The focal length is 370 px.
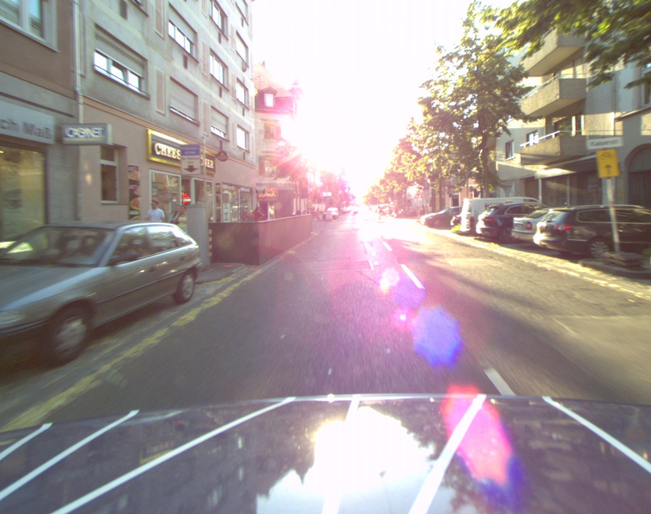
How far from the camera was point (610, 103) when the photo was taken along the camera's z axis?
51.4 feet

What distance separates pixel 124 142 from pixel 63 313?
909cm

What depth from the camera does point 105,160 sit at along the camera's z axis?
42.7 feet

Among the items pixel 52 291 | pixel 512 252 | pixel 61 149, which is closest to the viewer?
pixel 52 291

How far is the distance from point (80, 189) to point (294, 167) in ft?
45.3

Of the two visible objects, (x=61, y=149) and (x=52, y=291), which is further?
(x=61, y=149)

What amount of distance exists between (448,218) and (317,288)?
2166 cm

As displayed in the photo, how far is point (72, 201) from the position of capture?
9.55 m

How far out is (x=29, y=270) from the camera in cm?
538

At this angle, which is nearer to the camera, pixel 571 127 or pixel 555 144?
pixel 555 144

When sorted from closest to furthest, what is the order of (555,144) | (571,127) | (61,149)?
(61,149) < (555,144) < (571,127)

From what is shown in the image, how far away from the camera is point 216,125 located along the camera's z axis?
744 inches

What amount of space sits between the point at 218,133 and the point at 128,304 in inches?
647

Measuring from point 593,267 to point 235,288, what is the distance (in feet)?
27.9

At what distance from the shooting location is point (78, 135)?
8.86 m

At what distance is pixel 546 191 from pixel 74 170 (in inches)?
952

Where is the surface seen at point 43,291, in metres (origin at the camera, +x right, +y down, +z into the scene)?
(-2.88, 0.33, 4.18)

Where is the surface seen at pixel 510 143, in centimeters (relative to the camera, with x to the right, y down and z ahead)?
(1483, -899, 2736)

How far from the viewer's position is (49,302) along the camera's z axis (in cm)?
397

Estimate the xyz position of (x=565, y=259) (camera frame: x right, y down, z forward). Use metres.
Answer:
(7.36, 0.09, 10.77)

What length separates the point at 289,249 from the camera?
49.5 feet

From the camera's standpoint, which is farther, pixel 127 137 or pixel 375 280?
pixel 127 137

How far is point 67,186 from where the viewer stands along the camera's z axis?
944 cm
